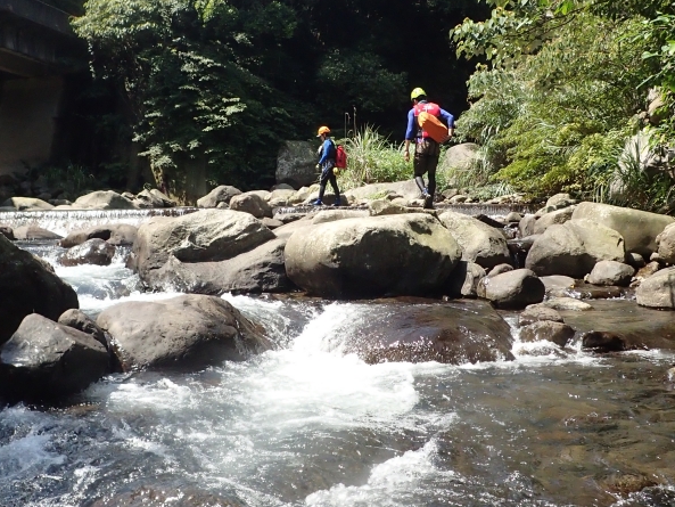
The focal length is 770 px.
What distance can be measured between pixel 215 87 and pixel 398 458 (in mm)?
19515

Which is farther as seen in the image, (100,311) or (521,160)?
(521,160)

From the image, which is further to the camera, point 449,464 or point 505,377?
point 505,377

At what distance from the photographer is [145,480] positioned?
14.0ft

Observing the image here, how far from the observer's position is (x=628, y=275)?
950 centimetres

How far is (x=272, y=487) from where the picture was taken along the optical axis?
13.8ft

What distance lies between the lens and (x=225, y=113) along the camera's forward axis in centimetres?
2230

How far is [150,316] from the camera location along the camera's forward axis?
6749 millimetres

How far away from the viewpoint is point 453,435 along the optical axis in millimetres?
4909

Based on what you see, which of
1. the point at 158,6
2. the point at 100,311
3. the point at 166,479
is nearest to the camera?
the point at 166,479

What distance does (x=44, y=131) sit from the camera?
2551cm

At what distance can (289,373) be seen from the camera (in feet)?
21.7

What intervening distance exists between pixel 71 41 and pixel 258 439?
23026 mm

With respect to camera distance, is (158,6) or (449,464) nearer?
(449,464)

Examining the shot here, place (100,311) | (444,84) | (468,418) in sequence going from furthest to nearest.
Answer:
(444,84) → (100,311) → (468,418)

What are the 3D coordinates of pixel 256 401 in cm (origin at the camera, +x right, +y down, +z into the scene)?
(-60, 110, 575)

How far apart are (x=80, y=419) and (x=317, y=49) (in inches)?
906

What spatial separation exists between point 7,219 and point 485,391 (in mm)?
12019

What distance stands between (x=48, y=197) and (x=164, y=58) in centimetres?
533

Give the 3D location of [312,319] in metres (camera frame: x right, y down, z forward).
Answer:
(-0.26, 0.68, 7.99)

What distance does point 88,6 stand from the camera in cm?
2337

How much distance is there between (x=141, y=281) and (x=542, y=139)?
25.0 ft

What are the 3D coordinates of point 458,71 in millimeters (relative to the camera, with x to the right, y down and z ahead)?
(4220, -6375, 26879)
